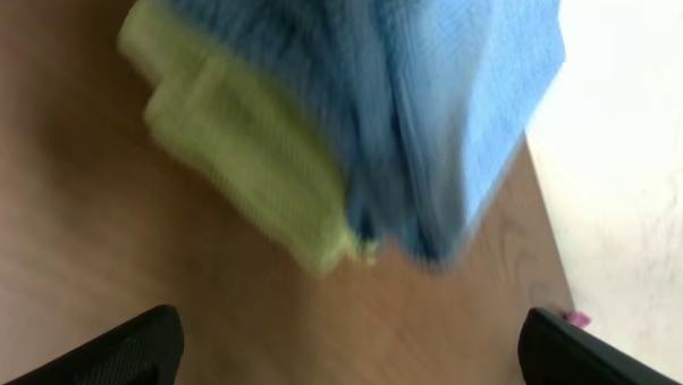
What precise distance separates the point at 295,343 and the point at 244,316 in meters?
0.049

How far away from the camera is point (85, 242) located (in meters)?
0.147

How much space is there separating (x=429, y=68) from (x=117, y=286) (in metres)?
0.153

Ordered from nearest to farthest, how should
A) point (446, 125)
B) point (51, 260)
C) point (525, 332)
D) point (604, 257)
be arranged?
point (525, 332) → point (446, 125) → point (51, 260) → point (604, 257)

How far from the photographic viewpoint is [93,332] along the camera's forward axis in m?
0.154

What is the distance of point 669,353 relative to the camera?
798 millimetres

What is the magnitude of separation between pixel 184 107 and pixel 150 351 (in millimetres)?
91

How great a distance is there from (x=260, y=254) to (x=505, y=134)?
0.139 m

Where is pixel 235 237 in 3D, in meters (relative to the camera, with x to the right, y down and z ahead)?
(-0.056, 0.024, 0.194)

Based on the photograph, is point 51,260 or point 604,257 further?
point 604,257

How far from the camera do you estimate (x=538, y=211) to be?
53.7 centimetres

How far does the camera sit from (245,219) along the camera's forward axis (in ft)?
0.644

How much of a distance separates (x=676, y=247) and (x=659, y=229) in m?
0.045

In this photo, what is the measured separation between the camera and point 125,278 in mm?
160

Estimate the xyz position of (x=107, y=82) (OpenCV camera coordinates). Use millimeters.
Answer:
(-91, -43, 143)

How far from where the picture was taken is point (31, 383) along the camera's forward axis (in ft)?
0.189

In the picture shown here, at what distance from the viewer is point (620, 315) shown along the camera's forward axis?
2.489 ft

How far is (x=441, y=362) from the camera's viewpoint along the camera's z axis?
39.3 centimetres

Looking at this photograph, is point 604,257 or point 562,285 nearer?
point 604,257

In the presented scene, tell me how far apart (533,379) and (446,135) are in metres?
0.073

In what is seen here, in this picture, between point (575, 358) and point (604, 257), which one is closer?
point (575, 358)

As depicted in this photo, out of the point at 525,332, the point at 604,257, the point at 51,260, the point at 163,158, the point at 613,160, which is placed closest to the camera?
the point at 525,332

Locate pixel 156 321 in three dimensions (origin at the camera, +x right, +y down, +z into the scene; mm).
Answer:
(-42, 30, 84)
